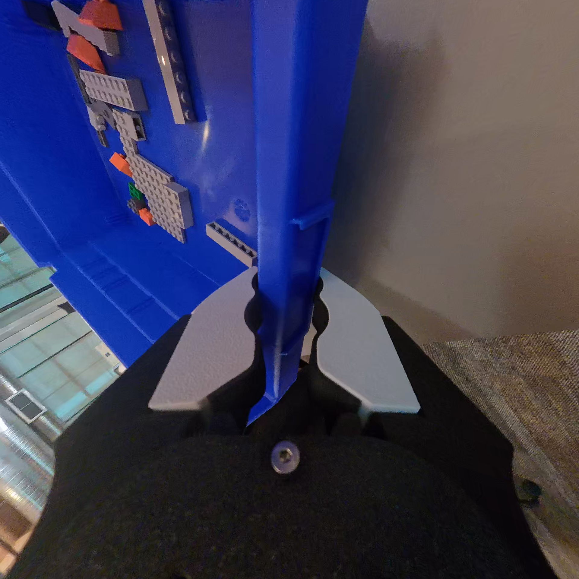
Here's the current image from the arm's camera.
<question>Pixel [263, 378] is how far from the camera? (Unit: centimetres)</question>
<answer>7.9 cm or so.</answer>
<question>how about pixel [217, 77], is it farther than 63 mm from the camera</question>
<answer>Yep.</answer>
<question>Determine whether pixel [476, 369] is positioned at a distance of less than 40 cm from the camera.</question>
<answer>Nope.</answer>
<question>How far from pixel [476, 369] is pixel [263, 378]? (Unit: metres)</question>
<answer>1.255 m or so.</answer>
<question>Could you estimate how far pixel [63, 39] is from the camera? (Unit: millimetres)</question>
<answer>Looks like 194 mm.</answer>
